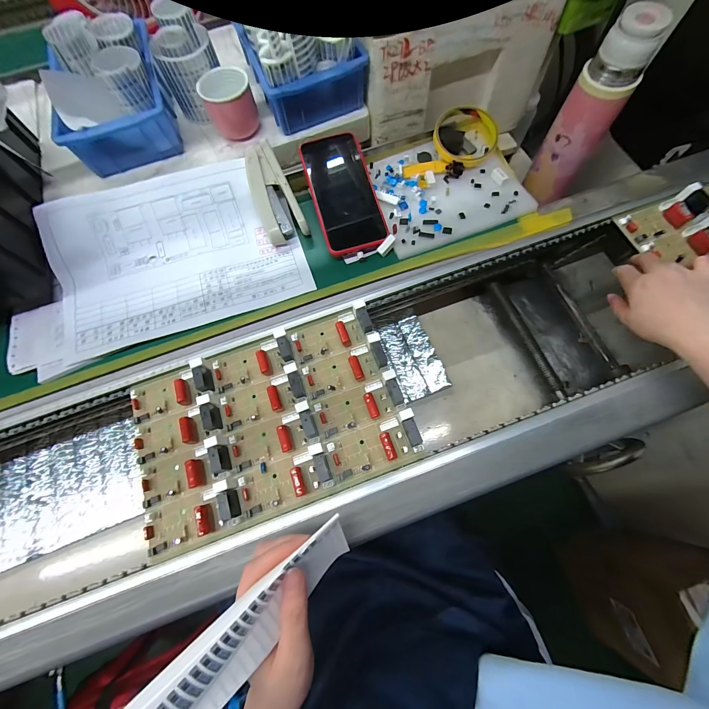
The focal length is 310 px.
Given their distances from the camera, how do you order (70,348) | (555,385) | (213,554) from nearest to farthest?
(213,554), (70,348), (555,385)

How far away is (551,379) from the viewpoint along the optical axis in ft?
1.315

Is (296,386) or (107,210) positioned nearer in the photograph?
(296,386)

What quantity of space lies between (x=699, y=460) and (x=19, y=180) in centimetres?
114.0

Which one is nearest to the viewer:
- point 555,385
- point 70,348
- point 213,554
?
point 213,554

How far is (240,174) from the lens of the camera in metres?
0.395

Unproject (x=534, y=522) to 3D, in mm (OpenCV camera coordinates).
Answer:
(408, 381, 700)

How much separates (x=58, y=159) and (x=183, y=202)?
22.7 centimetres

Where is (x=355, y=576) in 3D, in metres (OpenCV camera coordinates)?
(0.001, 0.301, 0.420)

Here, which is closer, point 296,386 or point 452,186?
point 296,386

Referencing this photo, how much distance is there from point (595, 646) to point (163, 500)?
0.867 meters

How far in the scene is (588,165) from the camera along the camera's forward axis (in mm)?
537

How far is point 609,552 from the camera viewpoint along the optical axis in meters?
0.663

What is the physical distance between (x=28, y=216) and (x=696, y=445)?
3.544 ft

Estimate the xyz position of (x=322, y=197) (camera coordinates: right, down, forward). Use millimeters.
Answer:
(-49, -241, 475)

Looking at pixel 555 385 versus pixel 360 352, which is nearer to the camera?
pixel 360 352

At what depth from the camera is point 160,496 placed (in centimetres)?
31.4

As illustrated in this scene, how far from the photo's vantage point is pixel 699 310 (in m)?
0.279

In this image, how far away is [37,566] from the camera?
0.400 m

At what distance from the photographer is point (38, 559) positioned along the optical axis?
394 millimetres

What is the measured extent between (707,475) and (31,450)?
1.098 m

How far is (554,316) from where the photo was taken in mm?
465

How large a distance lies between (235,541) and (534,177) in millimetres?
625
